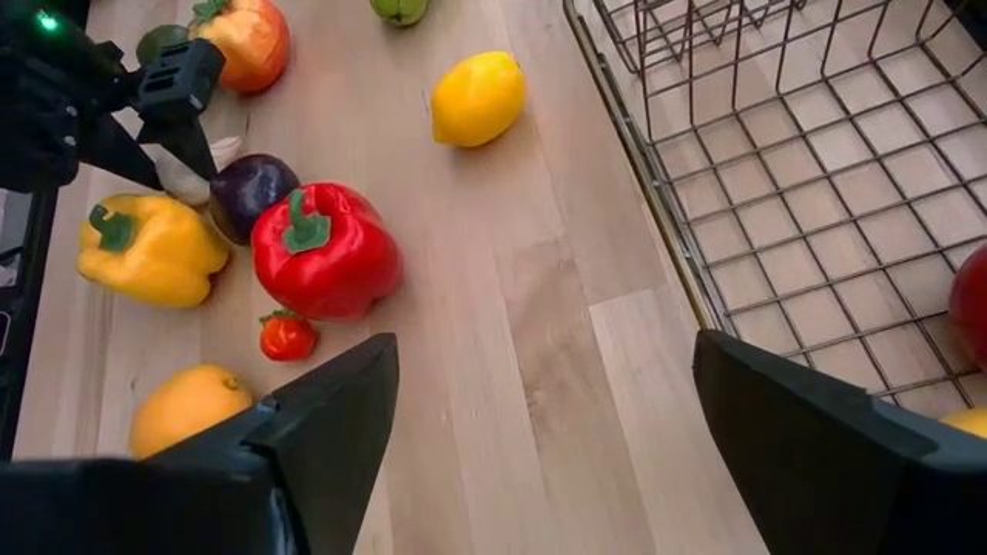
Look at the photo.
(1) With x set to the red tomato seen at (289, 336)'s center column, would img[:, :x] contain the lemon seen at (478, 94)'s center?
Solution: no
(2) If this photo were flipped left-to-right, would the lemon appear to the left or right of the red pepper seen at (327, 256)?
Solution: left
